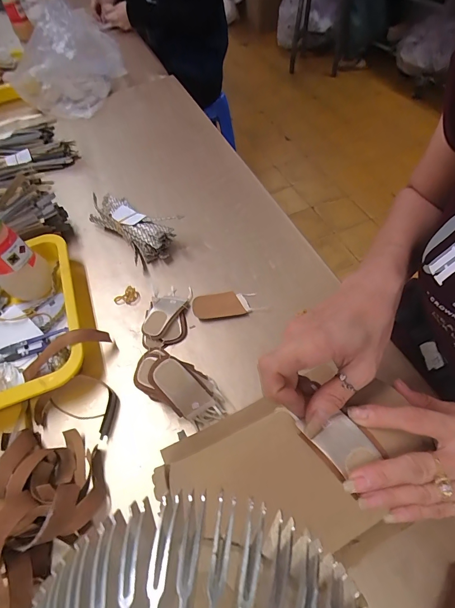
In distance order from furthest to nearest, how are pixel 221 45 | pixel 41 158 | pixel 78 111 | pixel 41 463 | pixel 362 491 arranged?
pixel 221 45, pixel 78 111, pixel 41 158, pixel 41 463, pixel 362 491

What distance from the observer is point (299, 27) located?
216.5cm

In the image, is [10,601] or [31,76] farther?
[31,76]

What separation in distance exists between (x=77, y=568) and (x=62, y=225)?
0.555 m

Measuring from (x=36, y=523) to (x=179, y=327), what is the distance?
9.49 inches

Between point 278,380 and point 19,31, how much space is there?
6.141 ft

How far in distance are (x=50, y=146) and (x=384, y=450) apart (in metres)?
0.771

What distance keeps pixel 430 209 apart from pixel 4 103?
109.4cm

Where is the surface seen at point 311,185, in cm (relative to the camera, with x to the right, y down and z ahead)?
(44.3, -62.6, 173.4)

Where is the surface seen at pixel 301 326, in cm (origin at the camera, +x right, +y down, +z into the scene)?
(5.4, 1.6, 24.4)

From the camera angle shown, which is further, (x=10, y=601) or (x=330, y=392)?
(x=10, y=601)

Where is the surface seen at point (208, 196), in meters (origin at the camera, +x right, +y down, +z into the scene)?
(-0.034, -0.189, 0.580)

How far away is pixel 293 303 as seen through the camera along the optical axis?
1.431 ft

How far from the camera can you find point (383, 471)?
218mm

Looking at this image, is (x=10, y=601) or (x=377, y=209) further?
(x=377, y=209)

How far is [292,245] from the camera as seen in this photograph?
1.630ft

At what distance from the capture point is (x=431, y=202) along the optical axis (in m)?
0.337

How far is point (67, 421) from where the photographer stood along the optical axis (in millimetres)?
378

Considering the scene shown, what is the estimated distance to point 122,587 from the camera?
70mm

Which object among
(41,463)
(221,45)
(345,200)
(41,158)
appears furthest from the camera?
(345,200)

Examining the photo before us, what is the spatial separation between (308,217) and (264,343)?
1.336 metres

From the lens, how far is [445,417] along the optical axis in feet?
0.732

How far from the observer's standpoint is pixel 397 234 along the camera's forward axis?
1.063 feet
